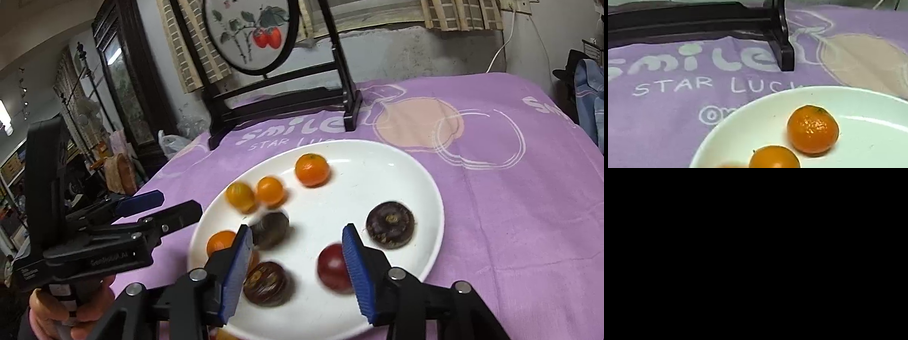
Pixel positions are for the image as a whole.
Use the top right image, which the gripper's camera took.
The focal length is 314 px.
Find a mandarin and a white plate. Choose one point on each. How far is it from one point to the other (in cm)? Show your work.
Mandarin: at (813, 130), depth ~ 24.6 cm
White plate: at (882, 112), depth ~ 28.8 cm
Offset across the image ~ 8.0 cm
Depth offset = 28.8 - 24.6 = 4.2 cm
Total distance = sqrt(offset across the image**2 + depth offset**2) = sqrt(8.0**2 + 4.2**2) = 9.0 cm
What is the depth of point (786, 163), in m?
0.210
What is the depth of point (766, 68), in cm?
38.0
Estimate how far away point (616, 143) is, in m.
0.263
